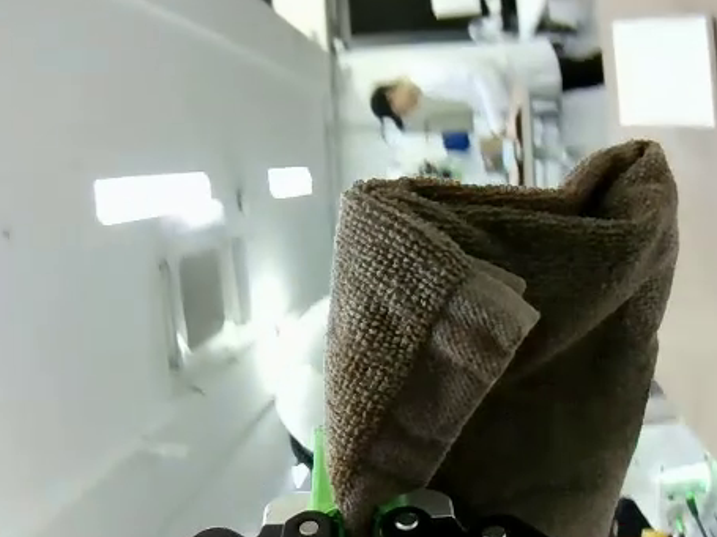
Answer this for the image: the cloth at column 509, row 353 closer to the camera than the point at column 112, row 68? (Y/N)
Y
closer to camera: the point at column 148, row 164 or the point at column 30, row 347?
The point at column 30, row 347
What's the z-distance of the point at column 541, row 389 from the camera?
About 0.13 m
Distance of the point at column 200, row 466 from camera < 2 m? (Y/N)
N
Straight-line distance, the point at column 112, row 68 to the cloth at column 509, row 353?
About 2.70 m
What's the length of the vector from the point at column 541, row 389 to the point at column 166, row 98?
About 3.02 m
